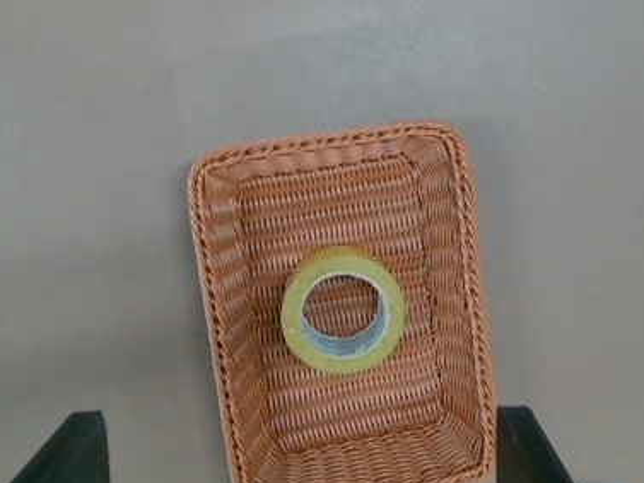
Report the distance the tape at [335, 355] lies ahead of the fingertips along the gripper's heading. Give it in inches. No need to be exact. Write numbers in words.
seventeen inches

